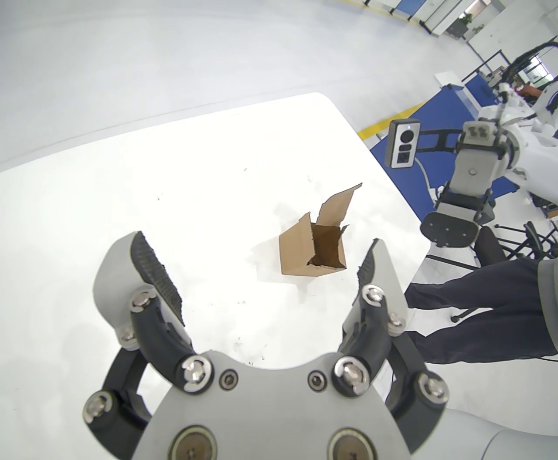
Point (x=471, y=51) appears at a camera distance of 4634 mm.
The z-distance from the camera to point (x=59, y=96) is 943 mm.
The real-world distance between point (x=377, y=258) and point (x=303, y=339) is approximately 311 mm.
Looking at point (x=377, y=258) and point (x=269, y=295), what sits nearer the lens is point (x=377, y=258).
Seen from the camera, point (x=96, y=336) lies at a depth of 251 mm.
